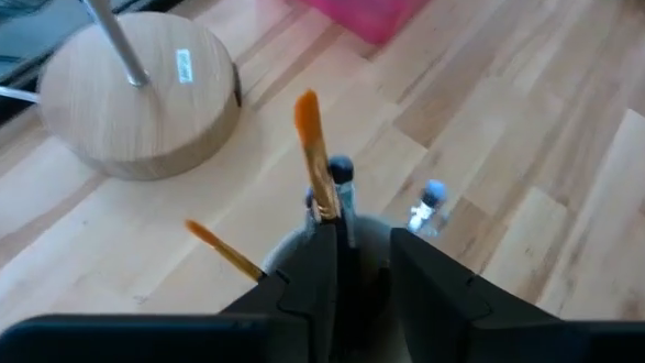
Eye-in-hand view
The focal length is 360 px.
Measured from the fingertips, the thin brush at <238, 261> is 0.16 metres away.
